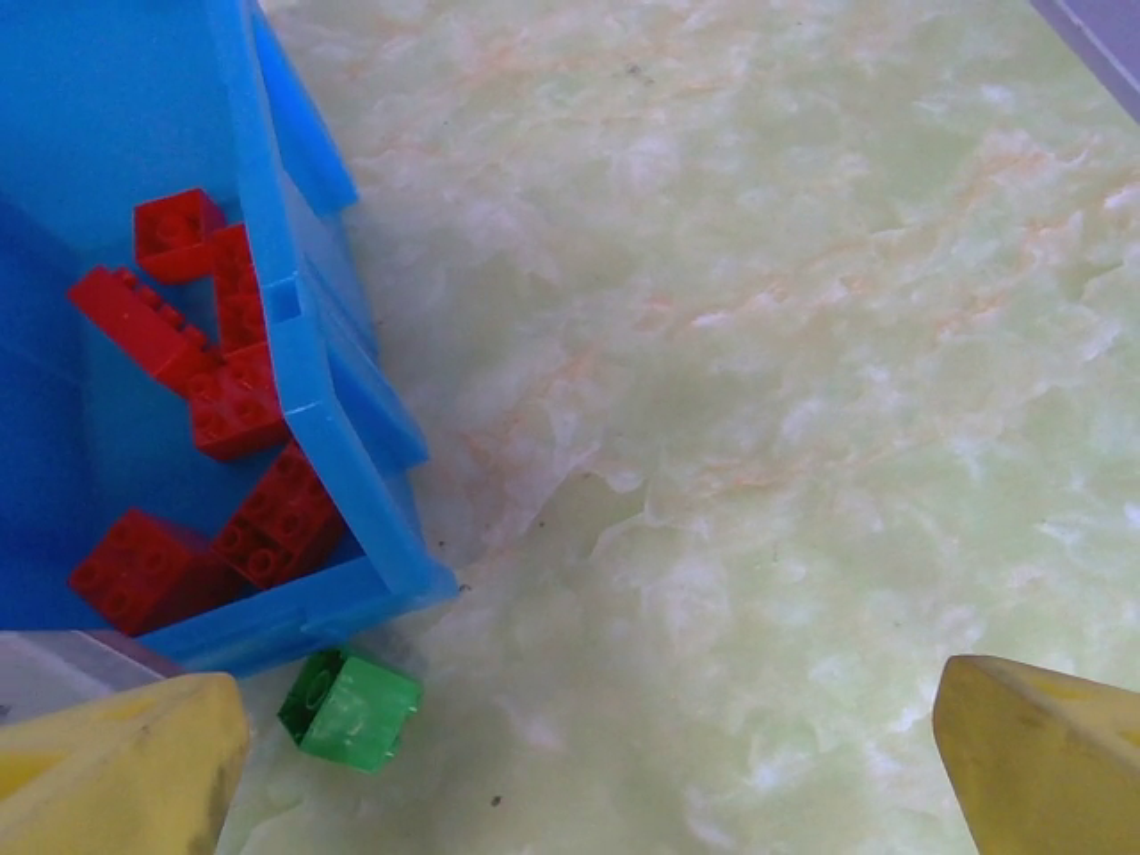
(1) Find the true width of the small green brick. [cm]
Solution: Probably around 3.9 cm.
